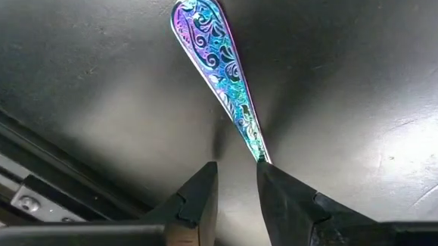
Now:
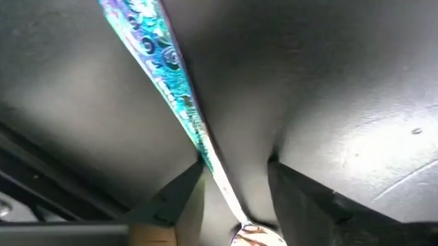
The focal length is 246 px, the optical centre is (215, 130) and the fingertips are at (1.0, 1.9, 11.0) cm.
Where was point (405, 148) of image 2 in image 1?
out of view
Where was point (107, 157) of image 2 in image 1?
[155, 177]
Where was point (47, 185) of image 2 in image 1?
[107, 205]
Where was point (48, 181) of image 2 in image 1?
[106, 201]
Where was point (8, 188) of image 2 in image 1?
[78, 209]
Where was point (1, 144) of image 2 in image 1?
[65, 171]
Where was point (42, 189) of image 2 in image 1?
[104, 209]
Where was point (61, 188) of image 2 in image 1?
[117, 207]
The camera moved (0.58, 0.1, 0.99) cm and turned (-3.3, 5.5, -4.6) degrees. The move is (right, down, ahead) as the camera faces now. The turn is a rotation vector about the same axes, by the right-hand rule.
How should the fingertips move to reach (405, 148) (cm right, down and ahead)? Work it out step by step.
Same point in image 1: out of view, so can't triangulate
Depth by eye ≈ 9.8 cm
Right of the camera = (x − centre x) × depth / focal length = (405 − 215) × 9.8 / 246 = 7.6 cm
Down from the camera = (y − centre y) × depth / focal length = (148 − 130) × 9.8 / 246 = 0.7 cm
From the fingertips = (right, down, depth) − fingertips = (7.6, 0.7, 9.8) − (1.0, 1.9, 11.0) = (6.6, -1.2, -1.2) cm
Between the fingers? no
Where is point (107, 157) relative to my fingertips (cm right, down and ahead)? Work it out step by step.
Same point in image 1: (155, 177)
Lens distortion: small
Without the rotation = (155, 177) rotated by (3.3, -5.5, 4.6) degrees = (127, 158)
Parallax in x = 127 − 107 = 20 px
Pixels from centre = 127 − 215 = -88 px
Depth = (focal length × move right − pixels from centre × move ahead) / parallax = (246 × 0.58 − (-88) × 0.99) / 20 = (142.68 − (-87.12)) / 20 = 229.8 / 20 = 11.5 cm
Right of the camera = (x − centre x) × depth / focal length = (107 − 215) × 11.5 / 246 = -5.0 cm
Down from the camera = (y − centre y) × depth / focal length = (157 − 130) × 11.5 / 246 = 1.3 cm
From the fingertips = (right, down, depth) − fingertips = (-5.0, 1.3, 11.5) − (1.0, 1.9, 11.0) = (-6.0, -0.6, 0.5) cm
Between the fingers? no
